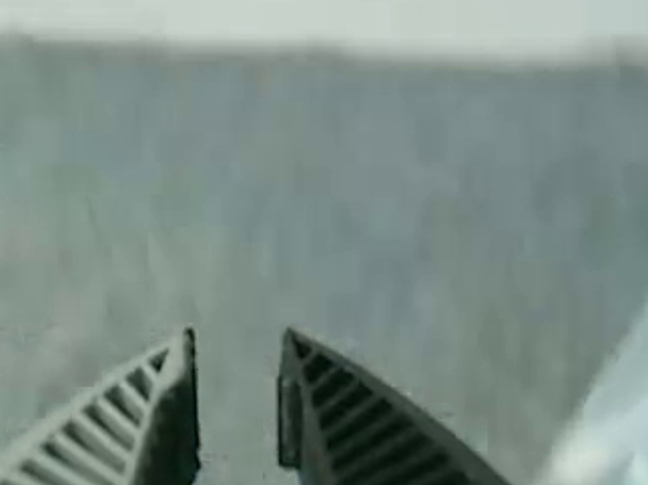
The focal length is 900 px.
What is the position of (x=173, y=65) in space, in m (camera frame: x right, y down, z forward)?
(-0.079, -0.093, 0.469)

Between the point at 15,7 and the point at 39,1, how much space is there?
0.02 meters

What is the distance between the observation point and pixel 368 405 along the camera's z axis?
11.1cm

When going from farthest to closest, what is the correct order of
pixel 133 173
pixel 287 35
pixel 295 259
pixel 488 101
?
pixel 287 35 > pixel 488 101 > pixel 133 173 > pixel 295 259

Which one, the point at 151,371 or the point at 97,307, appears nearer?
the point at 151,371

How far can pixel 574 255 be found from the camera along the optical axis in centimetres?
33.5

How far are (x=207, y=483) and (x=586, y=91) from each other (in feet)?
0.91

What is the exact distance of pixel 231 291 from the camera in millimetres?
323

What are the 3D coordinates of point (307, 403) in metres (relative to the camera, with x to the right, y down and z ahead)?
(-0.002, 0.020, 0.114)

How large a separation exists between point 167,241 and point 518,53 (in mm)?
220

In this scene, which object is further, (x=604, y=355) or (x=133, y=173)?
(x=133, y=173)

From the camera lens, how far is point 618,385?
0.931ft

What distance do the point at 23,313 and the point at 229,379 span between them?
0.08 meters

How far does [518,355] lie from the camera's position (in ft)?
0.97

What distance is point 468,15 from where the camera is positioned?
1.494ft

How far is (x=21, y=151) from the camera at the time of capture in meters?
0.40

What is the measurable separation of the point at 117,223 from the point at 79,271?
0.102 feet

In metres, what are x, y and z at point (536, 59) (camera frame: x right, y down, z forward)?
(0.108, -0.094, 0.462)

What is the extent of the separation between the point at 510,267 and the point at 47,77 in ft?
0.87

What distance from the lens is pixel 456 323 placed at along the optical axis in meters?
0.31

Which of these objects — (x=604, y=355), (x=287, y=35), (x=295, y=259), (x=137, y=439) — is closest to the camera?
(x=137, y=439)

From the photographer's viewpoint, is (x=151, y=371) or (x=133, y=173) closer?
(x=151, y=371)

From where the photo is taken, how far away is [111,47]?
19.21 inches
